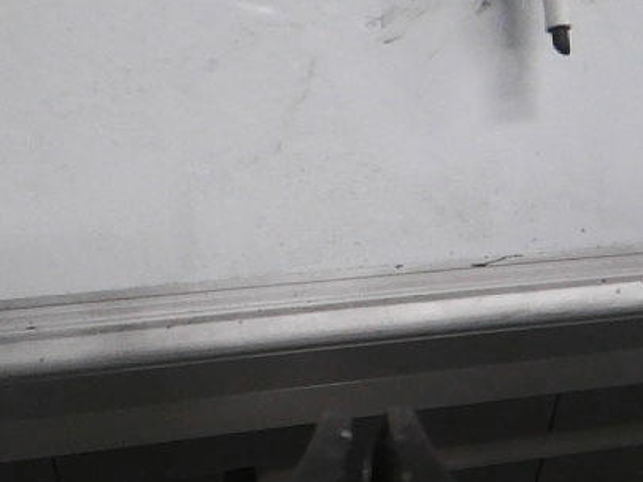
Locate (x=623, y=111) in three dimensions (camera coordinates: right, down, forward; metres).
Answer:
(0.090, -0.039, 0.230)

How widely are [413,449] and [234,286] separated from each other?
120 millimetres

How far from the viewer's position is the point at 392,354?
0.214m

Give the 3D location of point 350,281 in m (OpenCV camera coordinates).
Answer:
(0.008, 0.011, 0.216)

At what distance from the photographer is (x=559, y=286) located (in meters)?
0.220

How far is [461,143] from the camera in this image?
0.223 metres

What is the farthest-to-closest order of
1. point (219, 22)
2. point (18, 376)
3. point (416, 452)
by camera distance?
1. point (219, 22)
2. point (18, 376)
3. point (416, 452)

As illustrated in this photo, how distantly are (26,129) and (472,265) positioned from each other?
125 mm

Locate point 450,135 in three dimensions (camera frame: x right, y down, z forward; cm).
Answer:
(3.7, -3.0, 22.3)

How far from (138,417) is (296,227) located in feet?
0.212

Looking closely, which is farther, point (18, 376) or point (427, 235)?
point (427, 235)

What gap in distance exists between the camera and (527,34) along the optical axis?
0.228 meters

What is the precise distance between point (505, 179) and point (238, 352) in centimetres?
9.0

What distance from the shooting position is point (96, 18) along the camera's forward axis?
0.211 meters

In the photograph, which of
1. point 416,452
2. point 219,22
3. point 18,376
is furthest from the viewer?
point 219,22

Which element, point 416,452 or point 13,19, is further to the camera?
point 13,19

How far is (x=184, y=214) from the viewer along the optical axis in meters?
0.212

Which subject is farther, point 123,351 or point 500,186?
point 500,186

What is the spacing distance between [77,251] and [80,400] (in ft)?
0.125

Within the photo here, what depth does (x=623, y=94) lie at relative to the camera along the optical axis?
0.757 feet

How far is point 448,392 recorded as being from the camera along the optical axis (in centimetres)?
22.4

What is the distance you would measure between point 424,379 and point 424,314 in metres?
0.019

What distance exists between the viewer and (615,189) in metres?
0.228
